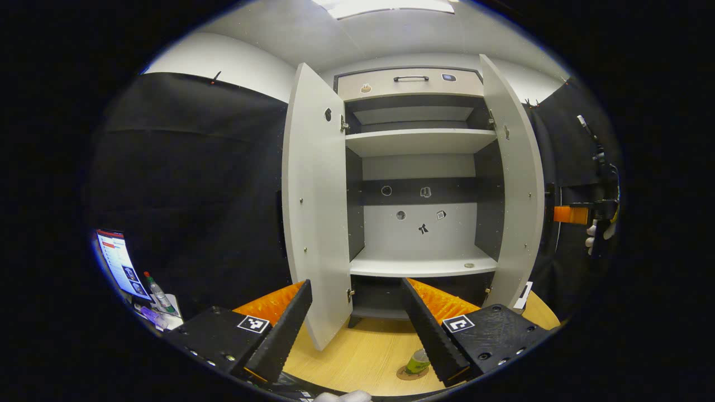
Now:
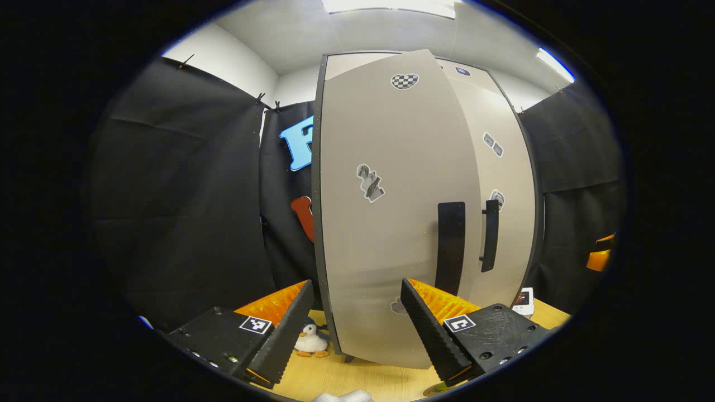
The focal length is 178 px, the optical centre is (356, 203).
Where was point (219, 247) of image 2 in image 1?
[265, 226]
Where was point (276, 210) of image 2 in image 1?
hidden
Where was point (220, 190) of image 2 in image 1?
[267, 182]
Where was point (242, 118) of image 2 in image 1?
[280, 122]
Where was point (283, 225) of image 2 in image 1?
hidden
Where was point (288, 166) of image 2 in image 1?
hidden
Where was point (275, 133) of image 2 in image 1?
hidden
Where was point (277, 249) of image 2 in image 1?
hidden
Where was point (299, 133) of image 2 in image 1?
hidden
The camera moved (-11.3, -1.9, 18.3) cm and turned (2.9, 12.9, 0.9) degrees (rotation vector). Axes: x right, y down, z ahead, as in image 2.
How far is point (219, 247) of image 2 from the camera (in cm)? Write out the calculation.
In image 1: (265, 226)
Lens distortion: too large to triangulate
Depth ≈ 62.3 cm
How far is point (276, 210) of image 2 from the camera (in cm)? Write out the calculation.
In image 1: hidden, so can't triangulate
Depth ≈ 96.8 cm
